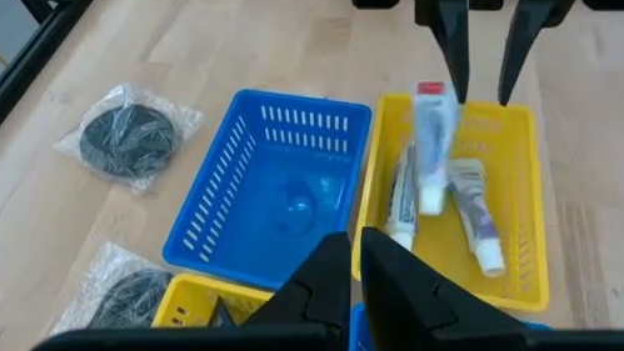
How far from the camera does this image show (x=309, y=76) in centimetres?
41.2

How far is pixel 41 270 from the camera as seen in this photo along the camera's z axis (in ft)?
1.074

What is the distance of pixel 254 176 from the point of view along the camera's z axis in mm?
351

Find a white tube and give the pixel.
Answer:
[430,148]

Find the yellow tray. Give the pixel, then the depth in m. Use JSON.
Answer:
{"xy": [524, 209], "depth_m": 0.273}

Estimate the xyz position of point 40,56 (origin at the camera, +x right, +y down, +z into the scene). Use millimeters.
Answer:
(-312, -136, 459)

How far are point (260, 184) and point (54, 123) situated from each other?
237mm

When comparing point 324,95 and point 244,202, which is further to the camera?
point 324,95

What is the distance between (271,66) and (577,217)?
1.011 ft

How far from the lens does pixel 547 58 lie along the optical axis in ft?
1.291

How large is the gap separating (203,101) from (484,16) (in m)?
0.314

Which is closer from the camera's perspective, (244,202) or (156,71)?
(244,202)

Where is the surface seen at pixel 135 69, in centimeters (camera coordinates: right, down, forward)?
(-19.4, -11.7, 44.3)

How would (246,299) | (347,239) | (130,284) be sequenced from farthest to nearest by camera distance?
(130,284)
(246,299)
(347,239)

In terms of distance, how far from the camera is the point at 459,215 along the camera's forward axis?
317 millimetres

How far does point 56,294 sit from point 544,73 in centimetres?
46.9

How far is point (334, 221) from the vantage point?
1.067 feet

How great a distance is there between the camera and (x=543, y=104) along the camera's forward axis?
365 mm

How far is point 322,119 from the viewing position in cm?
33.5
